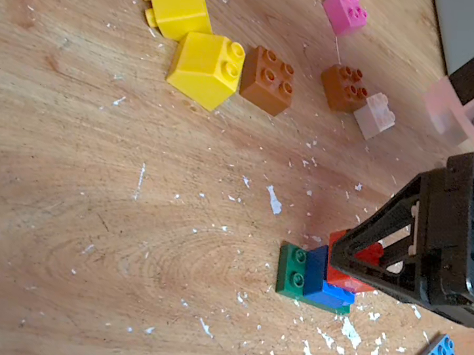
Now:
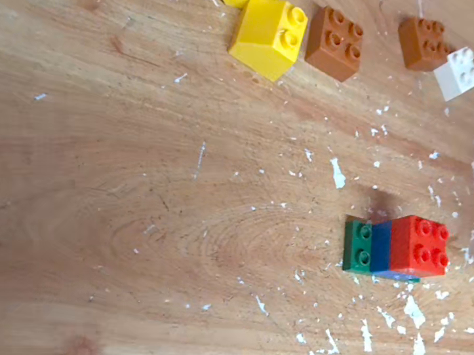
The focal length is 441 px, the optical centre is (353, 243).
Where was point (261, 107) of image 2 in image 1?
[200, 134]
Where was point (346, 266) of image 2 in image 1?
[280, 289]
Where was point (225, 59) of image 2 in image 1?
[164, 87]
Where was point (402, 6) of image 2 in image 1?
[323, 54]
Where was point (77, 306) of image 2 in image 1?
[6, 330]
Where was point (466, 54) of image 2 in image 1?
[381, 98]
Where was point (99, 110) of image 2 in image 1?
[34, 126]
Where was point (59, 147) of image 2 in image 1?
out of view
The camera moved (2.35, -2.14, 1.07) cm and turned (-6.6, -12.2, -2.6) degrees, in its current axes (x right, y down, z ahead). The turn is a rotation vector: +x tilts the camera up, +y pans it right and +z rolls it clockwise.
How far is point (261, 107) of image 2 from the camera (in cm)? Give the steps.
Same point in image 1: (200, 134)
Lens distortion: small, but non-square pixels can throw off triangulation
Depth by eye ≈ 27.1 cm
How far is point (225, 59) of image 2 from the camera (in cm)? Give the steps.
Same point in image 1: (164, 87)
Lens distortion: small, but non-square pixels can throw off triangulation
Depth by eye ≈ 26.0 cm
